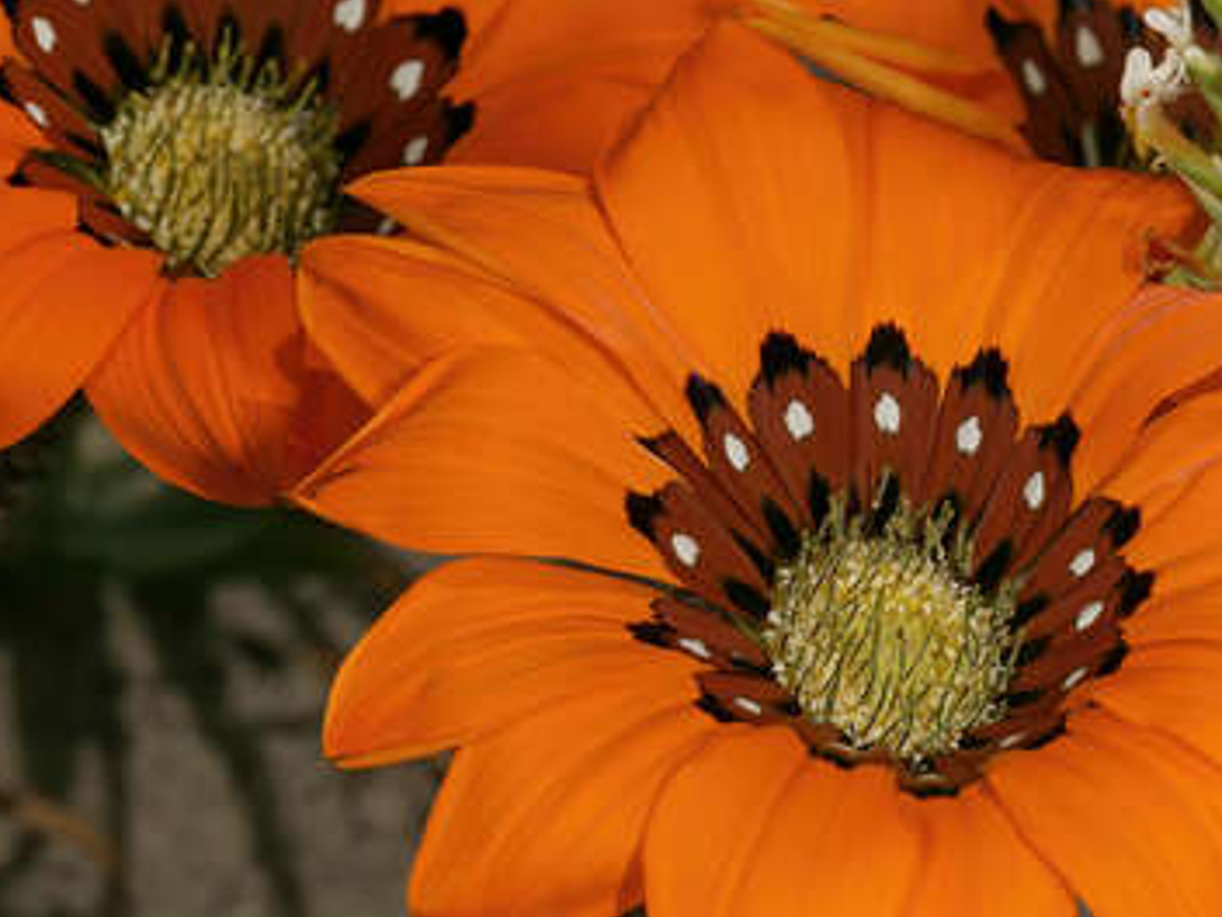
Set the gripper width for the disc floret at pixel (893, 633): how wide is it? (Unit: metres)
0.017 m

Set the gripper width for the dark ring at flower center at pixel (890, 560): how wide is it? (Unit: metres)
0.035 m

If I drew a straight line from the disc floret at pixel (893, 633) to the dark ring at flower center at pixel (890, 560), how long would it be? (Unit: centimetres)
0.6 cm

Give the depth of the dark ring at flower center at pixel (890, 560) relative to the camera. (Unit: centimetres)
26.8 cm

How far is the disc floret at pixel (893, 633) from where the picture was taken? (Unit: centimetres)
26.5 cm

